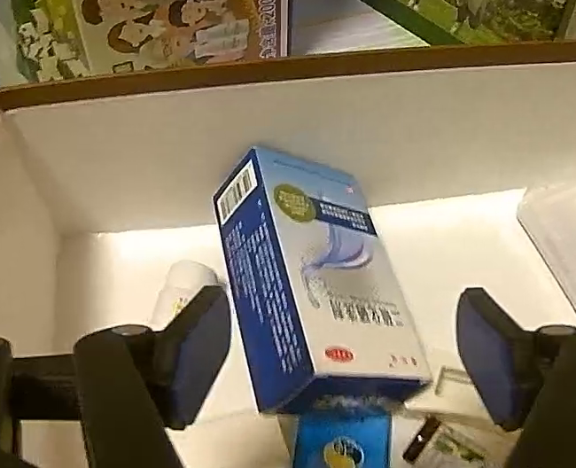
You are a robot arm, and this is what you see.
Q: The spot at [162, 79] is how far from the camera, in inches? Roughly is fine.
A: 11 in
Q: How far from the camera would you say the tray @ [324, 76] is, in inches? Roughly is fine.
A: 11 in
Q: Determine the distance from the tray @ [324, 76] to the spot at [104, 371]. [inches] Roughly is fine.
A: 8 in
